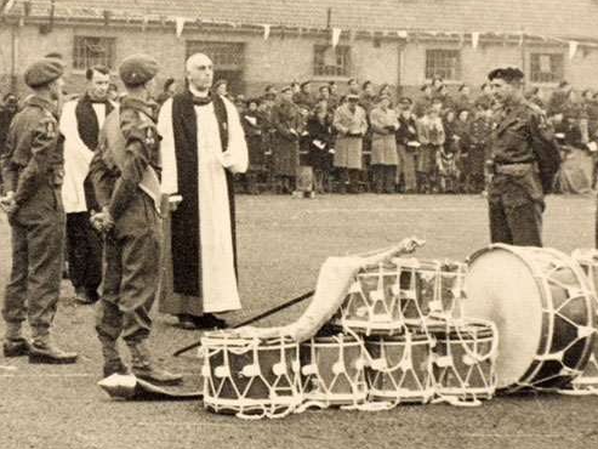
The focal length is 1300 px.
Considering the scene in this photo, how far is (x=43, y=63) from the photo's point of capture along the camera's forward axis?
29.2 ft

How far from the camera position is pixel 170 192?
33.5 ft

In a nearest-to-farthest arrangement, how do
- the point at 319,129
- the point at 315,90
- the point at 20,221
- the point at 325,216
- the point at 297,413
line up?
the point at 297,413, the point at 20,221, the point at 325,216, the point at 319,129, the point at 315,90

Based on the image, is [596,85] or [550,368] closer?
[550,368]

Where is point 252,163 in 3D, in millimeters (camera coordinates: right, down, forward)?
(-909, -1207, 25540)

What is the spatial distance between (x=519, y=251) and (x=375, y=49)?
99.1 ft

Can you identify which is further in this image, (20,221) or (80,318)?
(80,318)

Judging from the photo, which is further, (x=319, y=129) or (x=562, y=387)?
(x=319, y=129)

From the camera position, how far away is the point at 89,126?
11270mm

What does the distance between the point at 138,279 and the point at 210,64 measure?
274 cm

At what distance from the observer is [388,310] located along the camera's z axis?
7.69 m

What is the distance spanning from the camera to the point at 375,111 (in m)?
26.9

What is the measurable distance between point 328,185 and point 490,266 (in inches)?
725

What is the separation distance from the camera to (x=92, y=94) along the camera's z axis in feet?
37.3

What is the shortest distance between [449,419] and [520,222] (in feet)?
10.7

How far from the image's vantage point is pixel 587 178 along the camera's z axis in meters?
27.9

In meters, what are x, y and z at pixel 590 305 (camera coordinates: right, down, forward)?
(1.74, 0.48, 7.84)

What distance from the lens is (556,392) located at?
8.09m

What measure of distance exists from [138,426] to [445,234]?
11.2 metres

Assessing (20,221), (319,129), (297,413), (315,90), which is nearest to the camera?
(297,413)

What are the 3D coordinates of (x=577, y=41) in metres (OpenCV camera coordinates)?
(8.70, -5.70, 40.55)

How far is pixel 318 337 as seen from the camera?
7574mm

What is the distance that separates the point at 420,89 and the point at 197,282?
28605mm
